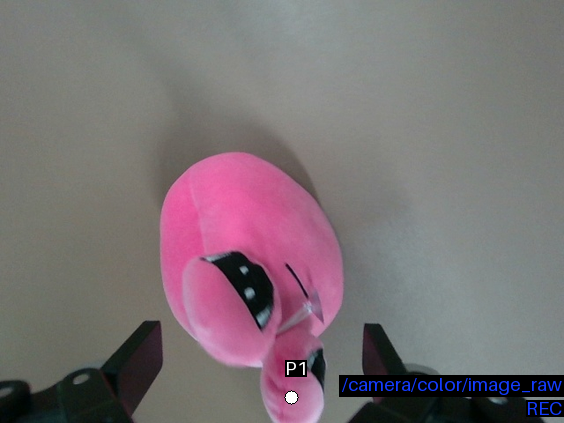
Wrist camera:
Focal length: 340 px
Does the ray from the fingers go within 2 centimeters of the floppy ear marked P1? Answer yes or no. No
